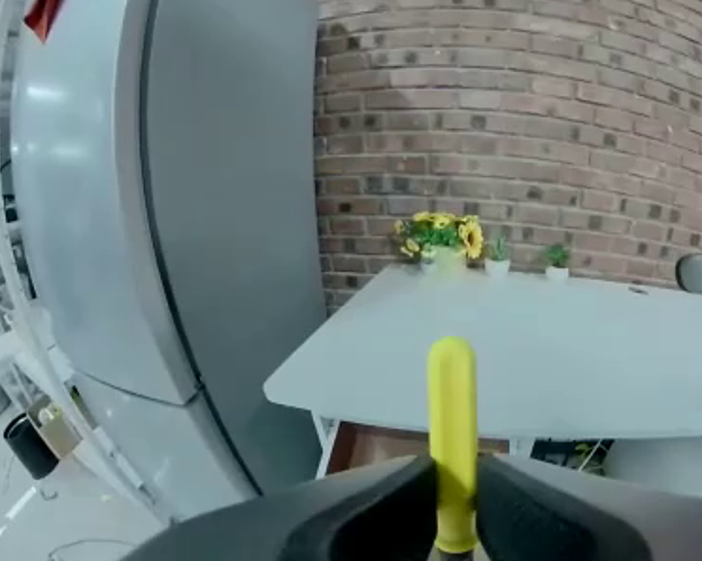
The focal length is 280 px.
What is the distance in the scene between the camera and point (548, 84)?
53.5 cm

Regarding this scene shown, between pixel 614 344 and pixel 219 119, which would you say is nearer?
pixel 614 344

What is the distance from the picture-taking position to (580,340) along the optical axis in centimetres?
34.3

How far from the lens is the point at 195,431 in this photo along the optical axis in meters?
0.43

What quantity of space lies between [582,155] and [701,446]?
0.71m

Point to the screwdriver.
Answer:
[450, 439]

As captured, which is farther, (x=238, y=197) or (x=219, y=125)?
(x=238, y=197)

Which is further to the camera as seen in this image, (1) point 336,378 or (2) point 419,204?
(2) point 419,204

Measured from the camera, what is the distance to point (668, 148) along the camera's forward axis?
0.43m

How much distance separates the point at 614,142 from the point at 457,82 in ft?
1.44

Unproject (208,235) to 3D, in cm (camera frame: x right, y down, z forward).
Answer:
(-23.2, -7.5, 47.4)

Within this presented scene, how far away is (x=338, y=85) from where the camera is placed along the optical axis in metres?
0.74

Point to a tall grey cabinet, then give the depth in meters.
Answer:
[212, 197], 0.473 meters

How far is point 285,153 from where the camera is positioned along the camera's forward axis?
2.130 ft

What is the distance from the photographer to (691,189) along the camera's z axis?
418 mm

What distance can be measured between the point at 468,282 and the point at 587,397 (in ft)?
1.40

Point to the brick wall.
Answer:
(599, 65)

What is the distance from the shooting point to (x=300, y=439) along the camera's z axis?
0.74 metres

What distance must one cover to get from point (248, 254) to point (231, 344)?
170 millimetres

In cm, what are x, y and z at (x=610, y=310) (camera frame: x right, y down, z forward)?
(52.6, 5.0, 42.2)
